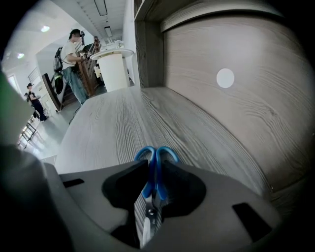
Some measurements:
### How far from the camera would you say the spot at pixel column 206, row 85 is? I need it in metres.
The spot at pixel column 206, row 85 sits about 0.175 metres away.

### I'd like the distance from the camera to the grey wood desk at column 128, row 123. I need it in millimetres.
It's 175 millimetres away.

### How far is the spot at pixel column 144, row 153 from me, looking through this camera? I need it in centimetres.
Depth: 12.7 centimetres.

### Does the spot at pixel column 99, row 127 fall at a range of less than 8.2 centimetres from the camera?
no

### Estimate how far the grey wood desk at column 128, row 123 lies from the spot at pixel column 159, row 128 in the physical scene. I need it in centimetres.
7.6 centimetres

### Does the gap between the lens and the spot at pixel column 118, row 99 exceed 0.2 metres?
yes

